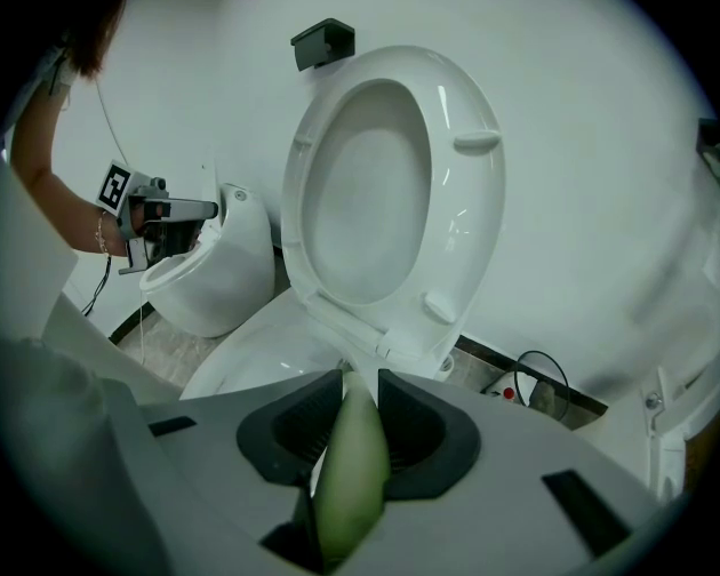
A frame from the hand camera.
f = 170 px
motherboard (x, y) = no motherboard visible
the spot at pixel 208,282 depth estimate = 544 millimetres
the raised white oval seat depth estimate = 231 millimetres
